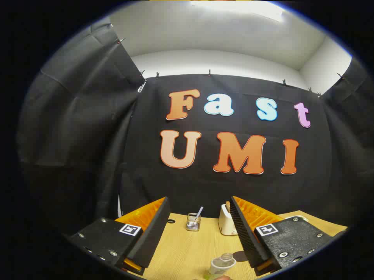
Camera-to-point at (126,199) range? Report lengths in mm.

829 mm

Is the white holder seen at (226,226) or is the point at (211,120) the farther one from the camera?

the point at (211,120)

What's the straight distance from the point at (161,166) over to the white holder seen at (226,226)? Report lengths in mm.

611 mm

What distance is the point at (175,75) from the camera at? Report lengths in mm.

1173 mm

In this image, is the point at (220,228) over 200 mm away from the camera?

yes

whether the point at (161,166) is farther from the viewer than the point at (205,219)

yes

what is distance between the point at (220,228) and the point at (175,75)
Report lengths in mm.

1503 mm

